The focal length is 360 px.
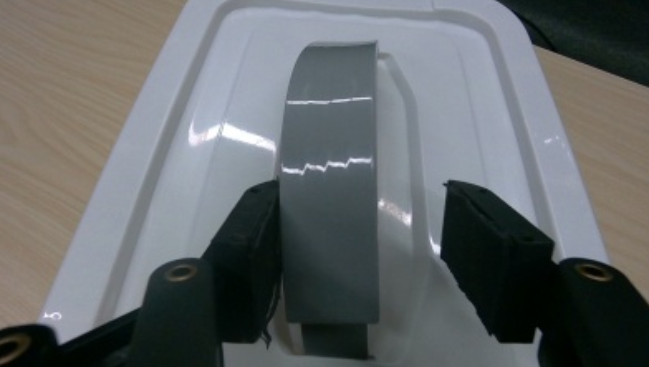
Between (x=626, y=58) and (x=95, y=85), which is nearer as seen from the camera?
(x=95, y=85)

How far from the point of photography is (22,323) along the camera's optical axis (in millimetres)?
223

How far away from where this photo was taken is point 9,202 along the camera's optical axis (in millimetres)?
268

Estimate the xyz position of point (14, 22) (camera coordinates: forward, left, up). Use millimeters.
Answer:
(366, 311, 162)

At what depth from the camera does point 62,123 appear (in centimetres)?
30.4

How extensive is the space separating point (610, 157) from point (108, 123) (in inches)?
16.83

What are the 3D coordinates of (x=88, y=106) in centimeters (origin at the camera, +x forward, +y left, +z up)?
(31.4, 20.4, 6.7)

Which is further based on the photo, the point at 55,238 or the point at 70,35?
the point at 70,35

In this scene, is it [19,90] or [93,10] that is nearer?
[19,90]

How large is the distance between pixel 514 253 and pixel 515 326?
18mm

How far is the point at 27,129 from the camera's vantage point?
0.986 feet

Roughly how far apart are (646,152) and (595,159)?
0.050 m

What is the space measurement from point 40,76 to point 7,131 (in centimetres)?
6.2

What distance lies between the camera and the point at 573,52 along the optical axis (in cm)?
134.5

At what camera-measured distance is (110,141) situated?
29.5cm

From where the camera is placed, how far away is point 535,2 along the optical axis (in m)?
1.496

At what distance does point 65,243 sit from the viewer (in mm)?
249
